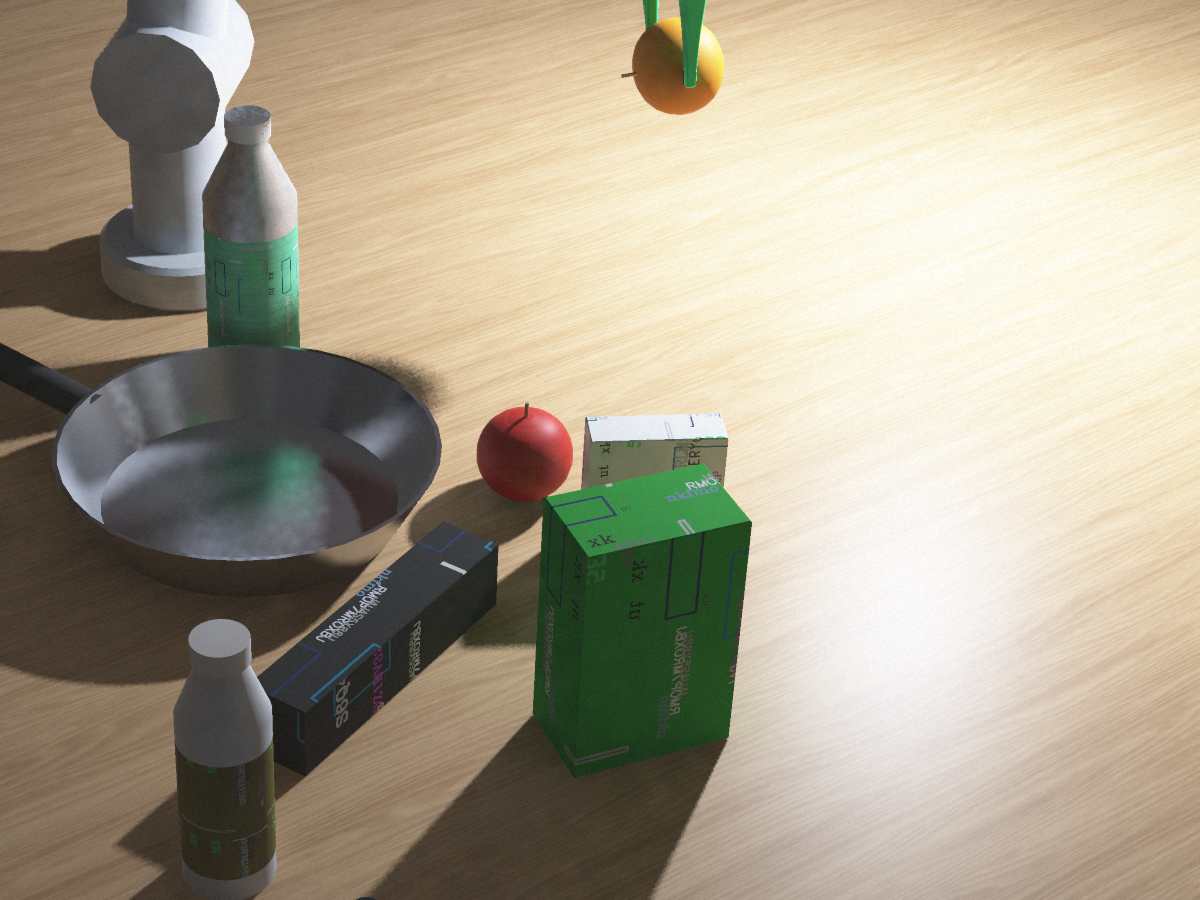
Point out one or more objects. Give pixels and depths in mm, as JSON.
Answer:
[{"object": "pan", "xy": [239, 463], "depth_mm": 1565}, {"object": "box", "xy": [377, 644], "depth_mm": 1353}]

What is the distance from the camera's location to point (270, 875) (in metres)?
1.256

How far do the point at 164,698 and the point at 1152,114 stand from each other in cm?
109.4

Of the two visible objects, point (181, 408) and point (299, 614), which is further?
point (181, 408)

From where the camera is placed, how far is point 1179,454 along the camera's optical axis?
1641mm

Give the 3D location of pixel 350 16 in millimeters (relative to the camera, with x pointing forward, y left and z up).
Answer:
(2157, 222, 385)

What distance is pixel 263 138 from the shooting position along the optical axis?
1.563 m

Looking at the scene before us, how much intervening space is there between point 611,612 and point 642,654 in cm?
4.0

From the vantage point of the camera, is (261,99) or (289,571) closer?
(289,571)

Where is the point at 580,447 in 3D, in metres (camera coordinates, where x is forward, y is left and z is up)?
(1.609, 0.013, 0.002)

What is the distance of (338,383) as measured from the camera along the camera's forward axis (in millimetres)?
1601

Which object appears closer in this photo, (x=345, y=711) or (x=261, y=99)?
(x=345, y=711)

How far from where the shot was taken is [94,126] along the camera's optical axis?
195.4 cm

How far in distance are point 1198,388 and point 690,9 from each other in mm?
463

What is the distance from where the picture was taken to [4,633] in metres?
1.416

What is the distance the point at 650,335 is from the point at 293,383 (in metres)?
0.272

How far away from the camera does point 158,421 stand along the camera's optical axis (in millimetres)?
1585

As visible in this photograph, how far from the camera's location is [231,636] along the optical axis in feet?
3.878
